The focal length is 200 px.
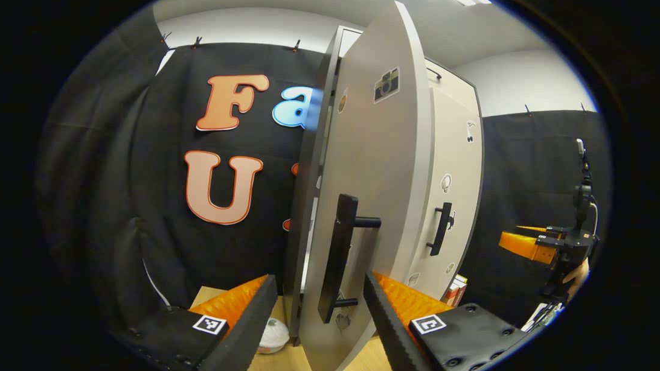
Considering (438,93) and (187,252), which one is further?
(187,252)

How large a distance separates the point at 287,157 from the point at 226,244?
468mm

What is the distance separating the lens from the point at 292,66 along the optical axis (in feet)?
2.30

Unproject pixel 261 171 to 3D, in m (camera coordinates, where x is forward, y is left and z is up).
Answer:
(0.680, 0.254, 0.061)

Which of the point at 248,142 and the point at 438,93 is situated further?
the point at 248,142

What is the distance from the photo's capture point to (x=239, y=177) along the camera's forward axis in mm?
654

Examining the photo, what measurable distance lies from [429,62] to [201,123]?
2.786ft

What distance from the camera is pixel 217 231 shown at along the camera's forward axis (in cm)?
65.3

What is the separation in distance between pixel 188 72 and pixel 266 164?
64.9cm

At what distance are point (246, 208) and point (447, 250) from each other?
705 millimetres

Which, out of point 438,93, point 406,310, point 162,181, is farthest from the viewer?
point 162,181

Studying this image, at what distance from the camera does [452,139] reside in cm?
42.8

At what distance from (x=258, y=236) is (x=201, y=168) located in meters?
0.38

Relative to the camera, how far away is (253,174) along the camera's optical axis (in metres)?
0.67

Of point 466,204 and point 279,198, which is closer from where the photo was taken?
point 466,204

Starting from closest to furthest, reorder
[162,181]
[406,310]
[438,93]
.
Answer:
[406,310]
[438,93]
[162,181]

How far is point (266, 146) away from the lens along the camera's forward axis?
67.8 cm

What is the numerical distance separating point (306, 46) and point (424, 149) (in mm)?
1043

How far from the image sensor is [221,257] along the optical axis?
2.199 ft

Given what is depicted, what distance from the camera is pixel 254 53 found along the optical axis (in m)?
0.64

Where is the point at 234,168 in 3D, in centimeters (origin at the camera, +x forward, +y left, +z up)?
(64.5, 34.9, 7.4)

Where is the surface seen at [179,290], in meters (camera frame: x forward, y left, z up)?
(0.581, 0.726, -0.582)

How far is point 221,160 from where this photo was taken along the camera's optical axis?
0.63 metres
